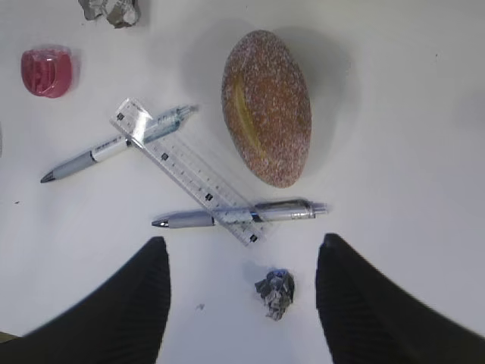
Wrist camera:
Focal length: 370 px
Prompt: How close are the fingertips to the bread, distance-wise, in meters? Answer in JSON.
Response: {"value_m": 0.144}

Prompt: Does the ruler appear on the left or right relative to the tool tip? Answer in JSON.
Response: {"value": "left"}

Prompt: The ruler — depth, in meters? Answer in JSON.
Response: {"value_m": 0.310}

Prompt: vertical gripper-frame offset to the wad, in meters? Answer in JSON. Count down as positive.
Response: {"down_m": 0.139}

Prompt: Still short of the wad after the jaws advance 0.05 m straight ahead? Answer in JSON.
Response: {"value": true}

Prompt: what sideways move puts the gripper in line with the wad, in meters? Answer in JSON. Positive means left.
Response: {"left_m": -0.030}

